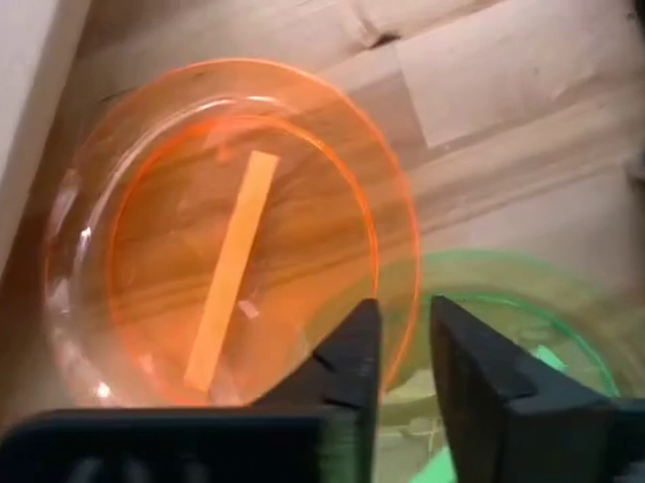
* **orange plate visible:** Yep.
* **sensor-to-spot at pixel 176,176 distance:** 0.20 m.
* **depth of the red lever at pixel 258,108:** Not in view.
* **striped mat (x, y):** Striped mat not visible.
